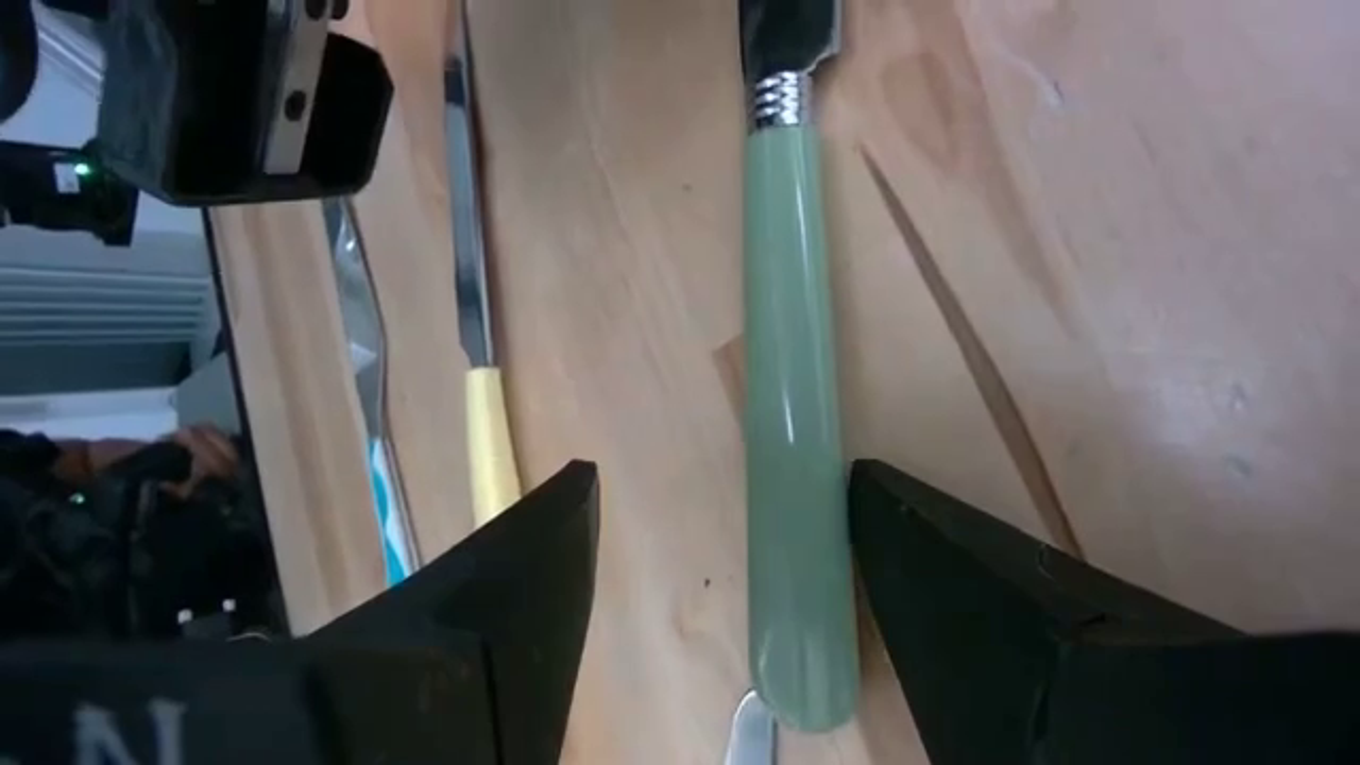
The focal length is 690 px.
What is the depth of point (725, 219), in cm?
12.7
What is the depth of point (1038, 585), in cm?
6.7
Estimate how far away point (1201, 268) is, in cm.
7.9
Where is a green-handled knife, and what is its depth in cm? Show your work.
Pixel: (793, 404)
Edge pixels: (747, 367), (836, 365)
Size in pixels = √((836 − 747)² + (367 − 365)²) = 89 px
Physical size ≈ 1.4 cm
Distance from the camera = focal length × physical size ÷ size in pixels = 690 × 1.4 ÷ 89 = 10.9 cm
